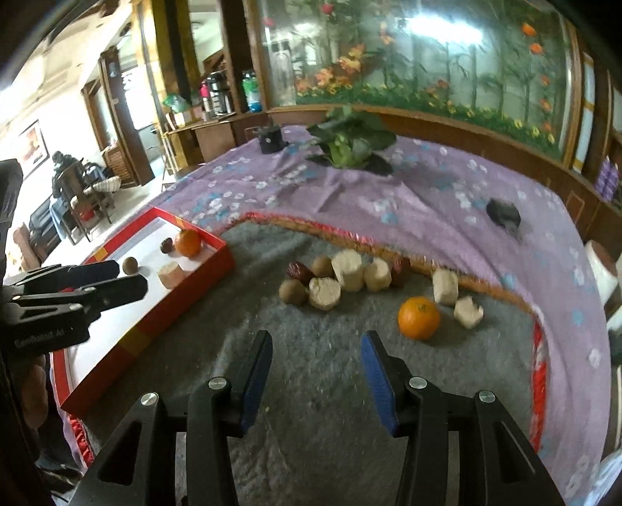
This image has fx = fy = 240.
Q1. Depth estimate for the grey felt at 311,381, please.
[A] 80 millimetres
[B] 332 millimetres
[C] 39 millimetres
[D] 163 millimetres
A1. D

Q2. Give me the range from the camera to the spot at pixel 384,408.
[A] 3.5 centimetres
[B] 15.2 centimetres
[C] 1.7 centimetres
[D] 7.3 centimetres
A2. D

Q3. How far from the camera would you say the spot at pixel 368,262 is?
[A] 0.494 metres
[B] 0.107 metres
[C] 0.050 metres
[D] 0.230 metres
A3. D

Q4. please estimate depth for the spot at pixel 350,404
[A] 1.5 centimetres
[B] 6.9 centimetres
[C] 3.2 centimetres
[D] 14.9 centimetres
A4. D

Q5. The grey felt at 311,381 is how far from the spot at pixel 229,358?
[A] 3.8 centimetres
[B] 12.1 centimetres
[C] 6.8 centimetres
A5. C

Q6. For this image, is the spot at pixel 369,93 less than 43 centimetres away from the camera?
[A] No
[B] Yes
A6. A

